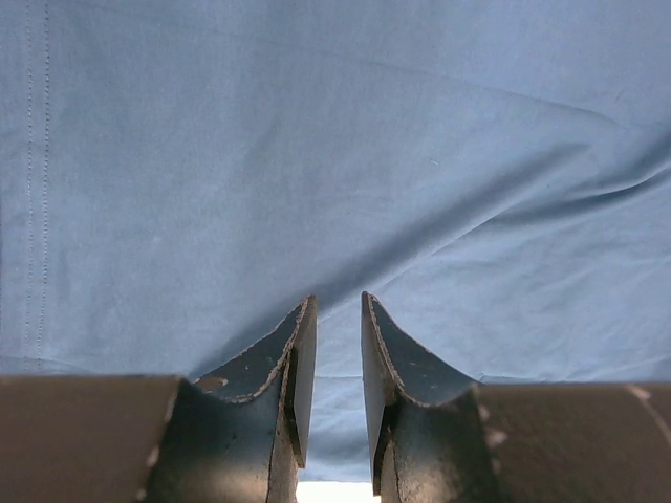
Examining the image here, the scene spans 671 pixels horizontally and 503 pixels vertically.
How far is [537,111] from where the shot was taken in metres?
0.254

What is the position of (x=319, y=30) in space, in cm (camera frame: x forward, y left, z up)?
(20.1, 1.1, 11.0)

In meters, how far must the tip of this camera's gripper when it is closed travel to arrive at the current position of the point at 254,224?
0.108

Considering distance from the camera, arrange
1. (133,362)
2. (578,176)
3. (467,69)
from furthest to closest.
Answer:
(578,176), (133,362), (467,69)

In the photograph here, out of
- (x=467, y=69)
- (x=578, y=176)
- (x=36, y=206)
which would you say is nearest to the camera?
(x=36, y=206)

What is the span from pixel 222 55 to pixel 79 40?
0.060m

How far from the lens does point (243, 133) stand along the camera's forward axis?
8.42 inches

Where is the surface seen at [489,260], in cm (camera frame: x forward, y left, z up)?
(30.2, -10.9, -0.5)

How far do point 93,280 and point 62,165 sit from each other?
0.215ft

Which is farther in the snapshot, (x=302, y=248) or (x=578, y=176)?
(x=578, y=176)

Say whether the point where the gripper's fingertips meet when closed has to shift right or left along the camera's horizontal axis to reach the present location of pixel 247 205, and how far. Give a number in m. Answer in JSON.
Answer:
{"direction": "left", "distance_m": 0.051}

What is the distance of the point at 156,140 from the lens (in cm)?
20.4

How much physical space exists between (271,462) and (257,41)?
0.188m

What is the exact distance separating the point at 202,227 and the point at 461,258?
0.177 m

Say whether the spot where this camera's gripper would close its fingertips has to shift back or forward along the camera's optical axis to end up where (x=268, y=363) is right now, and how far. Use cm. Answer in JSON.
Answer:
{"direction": "back", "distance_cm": 6.4}

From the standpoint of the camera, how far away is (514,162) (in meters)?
0.266

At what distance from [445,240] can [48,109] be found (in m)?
0.233

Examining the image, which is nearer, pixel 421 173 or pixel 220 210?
pixel 220 210

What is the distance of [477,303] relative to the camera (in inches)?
12.56

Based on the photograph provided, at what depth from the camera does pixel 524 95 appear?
24.8 centimetres

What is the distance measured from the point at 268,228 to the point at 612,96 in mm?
239

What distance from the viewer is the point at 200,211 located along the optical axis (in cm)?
22.7

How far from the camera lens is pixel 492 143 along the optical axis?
256 millimetres

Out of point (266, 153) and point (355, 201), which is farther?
point (355, 201)

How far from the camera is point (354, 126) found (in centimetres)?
22.8

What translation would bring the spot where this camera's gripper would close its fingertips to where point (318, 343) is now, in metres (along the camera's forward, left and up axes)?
(0.144, 0.015, -0.046)

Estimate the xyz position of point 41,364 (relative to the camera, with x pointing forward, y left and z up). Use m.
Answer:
(0.242, 0.179, -0.066)
